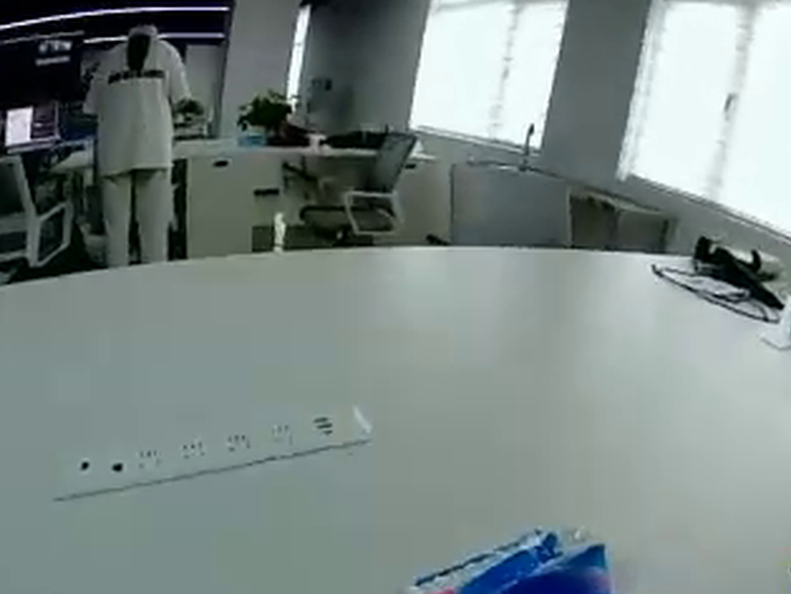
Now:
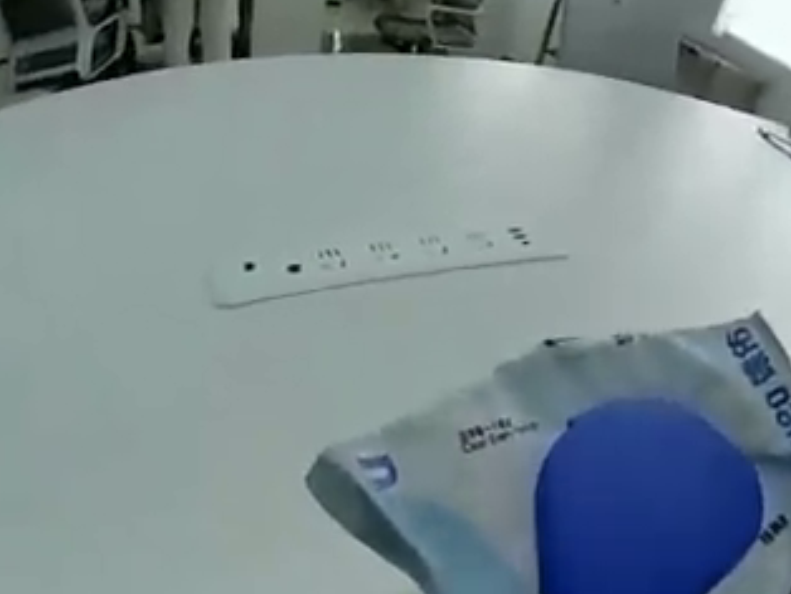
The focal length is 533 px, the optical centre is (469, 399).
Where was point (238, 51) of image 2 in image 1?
[174, 243]
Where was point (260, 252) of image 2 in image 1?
[96, 453]
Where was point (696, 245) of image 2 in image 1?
[528, 404]
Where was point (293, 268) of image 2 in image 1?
[117, 467]
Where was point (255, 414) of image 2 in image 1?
[66, 587]
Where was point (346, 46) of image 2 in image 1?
[279, 237]
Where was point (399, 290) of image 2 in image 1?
[199, 486]
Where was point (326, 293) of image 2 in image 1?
[139, 489]
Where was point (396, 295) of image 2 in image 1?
[196, 490]
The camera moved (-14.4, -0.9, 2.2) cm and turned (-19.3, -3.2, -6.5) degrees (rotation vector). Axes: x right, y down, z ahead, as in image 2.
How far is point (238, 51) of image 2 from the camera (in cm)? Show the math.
Same point in image 1: (174, 243)
Lens distortion: too large to triangulate
Depth by eye: about 221.2 cm
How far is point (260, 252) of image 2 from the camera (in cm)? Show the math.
Same point in image 1: (96, 453)
Lens distortion: too large to triangulate
Depth by eye: about 36.7 cm
